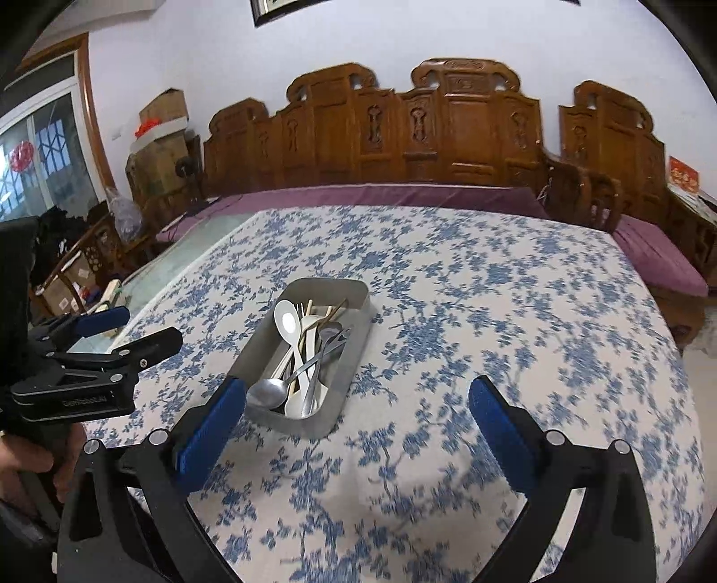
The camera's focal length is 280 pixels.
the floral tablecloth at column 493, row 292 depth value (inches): 15.5
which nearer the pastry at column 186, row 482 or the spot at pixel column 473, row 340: No pastry in this image.
